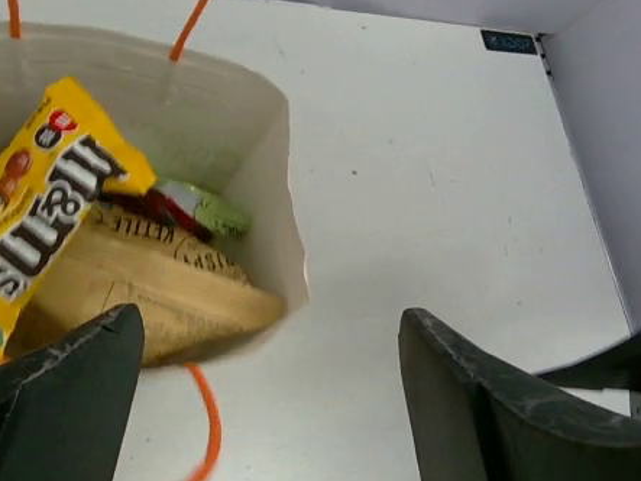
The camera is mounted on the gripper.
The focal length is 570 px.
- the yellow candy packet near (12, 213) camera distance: 9 inches
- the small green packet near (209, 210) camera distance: 13 inches
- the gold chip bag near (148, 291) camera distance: 11 inches
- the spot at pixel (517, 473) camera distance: 3 inches
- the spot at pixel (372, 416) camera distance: 23 inches
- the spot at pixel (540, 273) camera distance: 30 inches
